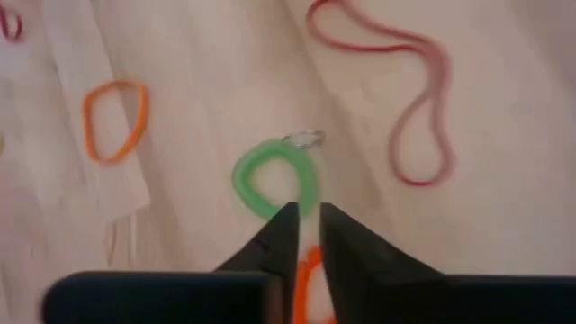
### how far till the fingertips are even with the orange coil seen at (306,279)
1.5 in

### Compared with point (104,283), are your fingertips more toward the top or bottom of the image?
top

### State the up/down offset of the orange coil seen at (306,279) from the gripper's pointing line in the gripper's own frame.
down 2.6 in

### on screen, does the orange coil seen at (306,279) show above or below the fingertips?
below

